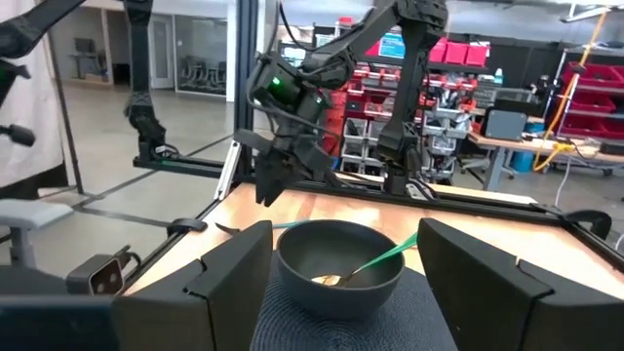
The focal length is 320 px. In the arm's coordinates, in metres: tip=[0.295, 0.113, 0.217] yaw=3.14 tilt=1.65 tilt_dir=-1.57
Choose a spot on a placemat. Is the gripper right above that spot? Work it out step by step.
Placemat: pixel (406, 327)
Going straight down, the gripper lands: below the picture
Offset right in the picture ≈ 0.112 m
Offset up in the picture ≈ 0.202 m
Picture right, in the arm's axes = (cos(yaw), sin(yaw)) = (cos(3.14), sin(3.14)) = (-1.000, 0.002)
Picture up, in the arm's axes = (-sin(yaw), cos(yaw)) = (-0.002, -1.000)
Move = offset right × picture right + offset up × picture up = 0.112 × (-1.000, 0.002) + 0.202 × (-0.002, -1.000) = (-0.112, -0.202) m
Target = tip + move = (0.295, 0.113) + (-0.112, -0.202) = (0.183, -0.089) m
Length of the move = √((-0.112)² + (-0.202)²) = 0.231 m
Lined up (within 0.02 m)? 0.231 ≥ 0.02, so no
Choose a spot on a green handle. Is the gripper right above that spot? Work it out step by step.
Green handle: pixel (408, 242)
Going straight down, the gripper lands: below the picture
Offset right in the picture ≈ 0.114 m
Offset up in the picture ≈ 0.248 m
Picture right, in the arm's axes = (cos(yaw), sin(yaw)) = (cos(3.14), sin(3.14)) = (-1.000, 0.002)
Picture up, in the arm's axes = (-sin(yaw), cos(yaw)) = (-0.002, -1.000)
Move = offset right × picture right + offset up × picture up = 0.114 × (-1.000, 0.002) + 0.248 × (-0.002, -1.000) = (-0.114, -0.248) m
Target = tip + move = (0.295, 0.113) + (-0.114, -0.248) = (0.181, -0.135) m
Length of the move = √((-0.114)² + (-0.248)²) = 0.273 m
Lined up (within 0.02 m)? 0.273 ≥ 0.02, so no
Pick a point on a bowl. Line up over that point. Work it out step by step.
Bowl: pixel (328, 247)
Going straight down, the gripper lands: below the picture
Offset right in the picture ≈ 0.022 m
Offset up in the picture ≈ 0.292 m
Picture right, in the arm's axes = (cos(yaw), sin(yaw)) = (cos(3.14), sin(3.14)) = (-1.000, 0.002)
Picture up, in the arm's axes = (-sin(yaw), cos(yaw)) = (-0.002, -1.000)
Move = offset right × picture right + offset up × picture up = 0.022 × (-1.000, 0.002) + 0.292 × (-0.002, -1.000) = (-0.023, -0.292) m
Target = tip + move = (0.295, 0.113) + (-0.023, -0.292) = (0.272, -0.179) m
Length of the move = √((-0.023)² + (-0.292)²) = 0.293 m
Already lined up (within 0.02 m)? 0.293 ≥ 0.02, so no
